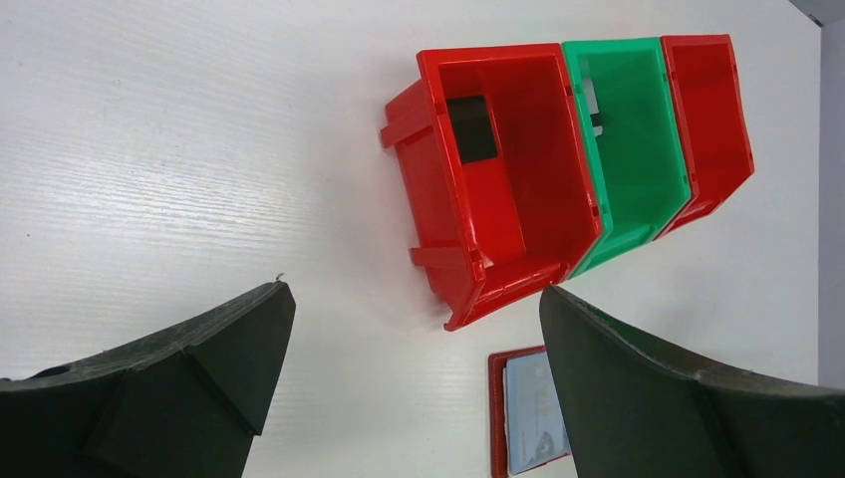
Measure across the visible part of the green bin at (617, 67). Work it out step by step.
Real size ≈ 17.8 cm
Edge pixels: (623, 40), (630, 249)
Size in the image = √((630 − 623)² + (249 − 40)²) = 209 px
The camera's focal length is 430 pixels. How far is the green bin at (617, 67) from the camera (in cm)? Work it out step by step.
Distance = focal length × real size ÷ size in the image = 430 × 17.8 ÷ 209 = 36.6 cm
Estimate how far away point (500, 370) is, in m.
0.360
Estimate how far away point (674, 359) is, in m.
0.081
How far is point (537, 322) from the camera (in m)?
0.383
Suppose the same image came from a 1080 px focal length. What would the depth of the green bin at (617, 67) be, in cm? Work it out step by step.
Distance = focal length × real size ÷ size in the image = 1080 × 17.8 ÷ 209 = 92.0 cm
